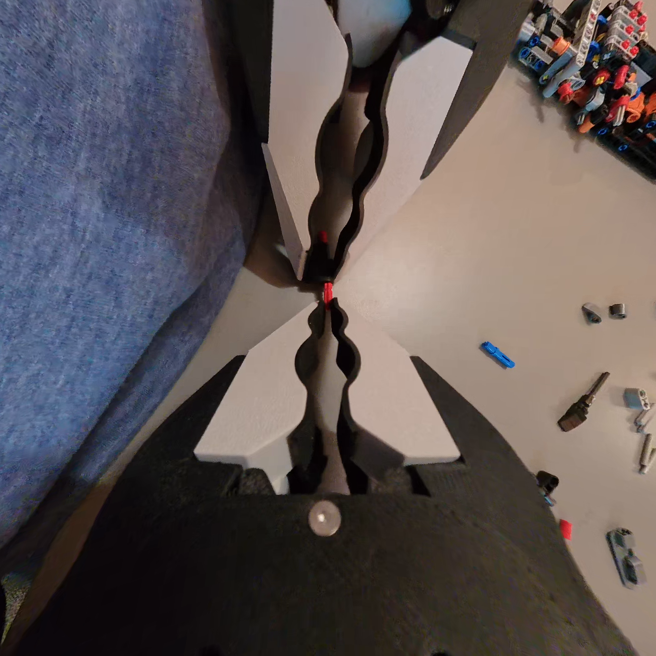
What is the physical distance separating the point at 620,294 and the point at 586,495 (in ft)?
0.499

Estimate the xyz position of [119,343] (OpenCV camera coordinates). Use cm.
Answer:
(-5.9, 0.5, 7.8)

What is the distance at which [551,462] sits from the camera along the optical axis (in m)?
0.181

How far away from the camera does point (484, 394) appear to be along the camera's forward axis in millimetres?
175

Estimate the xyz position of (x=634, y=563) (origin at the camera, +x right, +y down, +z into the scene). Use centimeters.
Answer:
(19.8, 15.2, 17.7)

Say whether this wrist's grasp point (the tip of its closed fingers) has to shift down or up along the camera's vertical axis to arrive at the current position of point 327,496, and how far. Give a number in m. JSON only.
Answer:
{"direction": "down", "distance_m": 0.047}

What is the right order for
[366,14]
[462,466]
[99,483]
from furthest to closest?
[99,483] → [366,14] → [462,466]

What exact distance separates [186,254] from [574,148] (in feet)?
1.002

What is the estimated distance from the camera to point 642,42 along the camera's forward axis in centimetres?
20.3

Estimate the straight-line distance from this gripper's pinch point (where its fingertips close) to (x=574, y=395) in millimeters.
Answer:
187

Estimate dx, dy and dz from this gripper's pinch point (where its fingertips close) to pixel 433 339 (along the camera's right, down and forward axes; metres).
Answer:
(0.065, 0.022, 0.019)

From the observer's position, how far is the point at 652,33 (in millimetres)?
270

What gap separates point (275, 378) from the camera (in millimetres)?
84

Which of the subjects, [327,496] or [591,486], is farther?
[591,486]

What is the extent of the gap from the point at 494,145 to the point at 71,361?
0.893ft

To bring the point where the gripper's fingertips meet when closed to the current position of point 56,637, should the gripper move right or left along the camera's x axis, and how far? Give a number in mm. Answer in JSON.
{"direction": "left", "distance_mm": 40}

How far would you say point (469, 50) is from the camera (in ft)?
0.305

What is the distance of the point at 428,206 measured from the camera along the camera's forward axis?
183 mm

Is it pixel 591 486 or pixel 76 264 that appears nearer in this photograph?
pixel 76 264

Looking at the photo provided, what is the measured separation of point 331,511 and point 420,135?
0.418 ft

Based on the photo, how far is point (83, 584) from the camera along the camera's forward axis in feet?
0.147

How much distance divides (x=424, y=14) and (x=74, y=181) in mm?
115

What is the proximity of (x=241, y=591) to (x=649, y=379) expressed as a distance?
31.0 centimetres

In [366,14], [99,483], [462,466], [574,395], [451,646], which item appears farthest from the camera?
[574,395]

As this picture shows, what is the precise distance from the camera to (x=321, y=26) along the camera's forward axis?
8.6 centimetres

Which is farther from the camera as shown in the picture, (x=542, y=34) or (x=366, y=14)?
(x=542, y=34)

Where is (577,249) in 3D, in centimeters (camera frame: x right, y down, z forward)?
(19.1, -6.0, 21.0)
